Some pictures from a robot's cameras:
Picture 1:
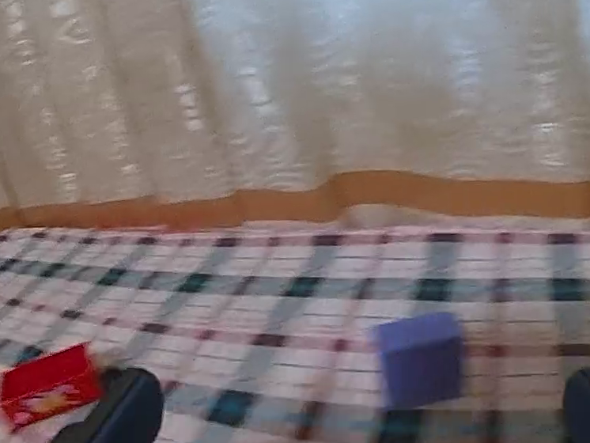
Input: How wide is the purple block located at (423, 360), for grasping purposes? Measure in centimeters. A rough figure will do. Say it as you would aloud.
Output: four centimetres
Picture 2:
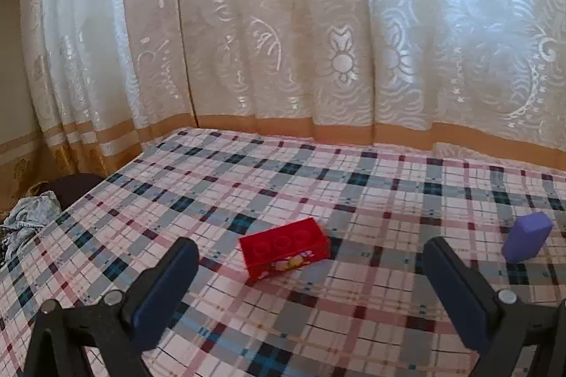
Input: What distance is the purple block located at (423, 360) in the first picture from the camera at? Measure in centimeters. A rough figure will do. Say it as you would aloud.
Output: twenty centimetres
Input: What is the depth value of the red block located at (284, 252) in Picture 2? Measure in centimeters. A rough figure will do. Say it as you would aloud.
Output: nineteen centimetres
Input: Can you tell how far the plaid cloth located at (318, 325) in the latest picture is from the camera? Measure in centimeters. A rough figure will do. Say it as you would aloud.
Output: fifteen centimetres
